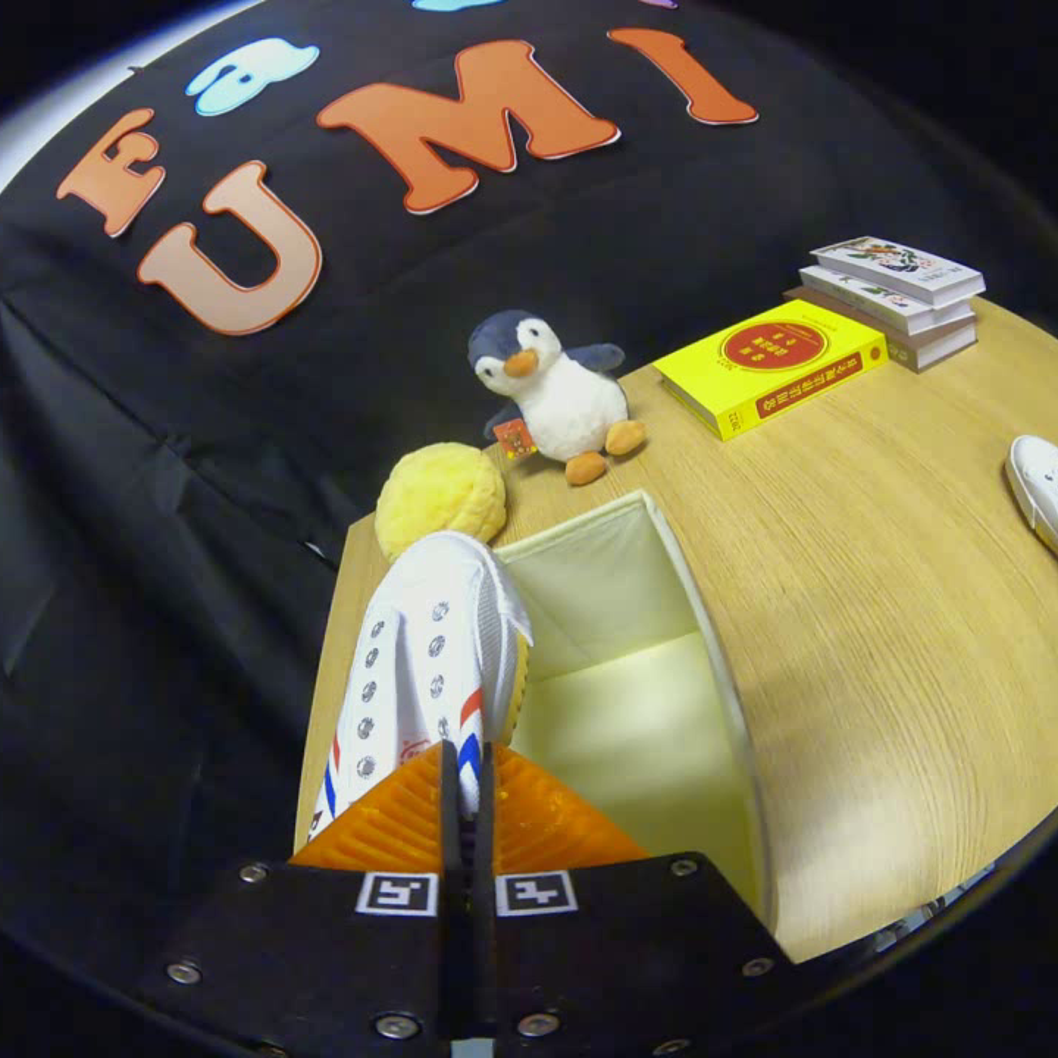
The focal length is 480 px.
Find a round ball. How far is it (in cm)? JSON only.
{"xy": [440, 497], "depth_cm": 50.5}
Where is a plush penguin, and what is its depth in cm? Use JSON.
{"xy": [556, 394], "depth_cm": 49.4}
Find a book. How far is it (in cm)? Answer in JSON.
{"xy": [770, 365], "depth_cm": 43.0}
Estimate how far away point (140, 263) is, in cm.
55.0
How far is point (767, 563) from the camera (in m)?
0.337
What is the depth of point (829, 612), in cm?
27.7
